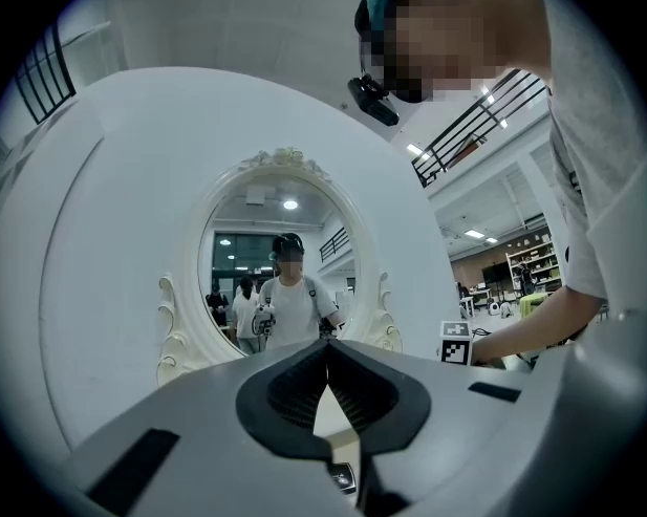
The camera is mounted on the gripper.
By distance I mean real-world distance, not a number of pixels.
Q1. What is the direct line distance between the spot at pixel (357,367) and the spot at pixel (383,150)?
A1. Roughly 118.9 cm.

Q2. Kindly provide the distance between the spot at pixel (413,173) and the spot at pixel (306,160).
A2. Roughly 93.3 cm.

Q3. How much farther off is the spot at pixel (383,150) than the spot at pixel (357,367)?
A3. Roughly 82.1 cm.

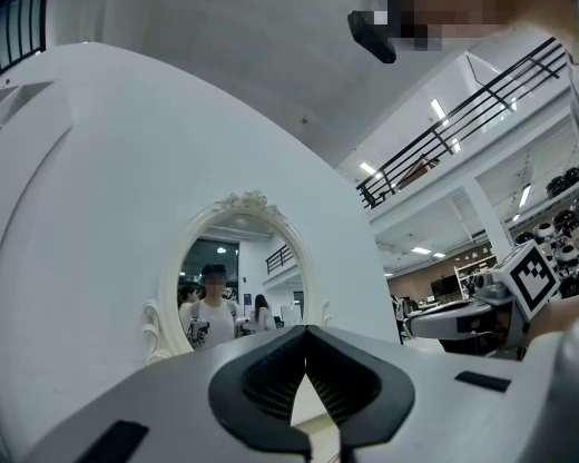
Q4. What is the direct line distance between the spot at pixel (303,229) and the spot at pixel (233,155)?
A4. Roughly 50.1 cm.

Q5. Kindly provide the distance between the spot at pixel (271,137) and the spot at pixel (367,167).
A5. Roughly 461.4 cm.

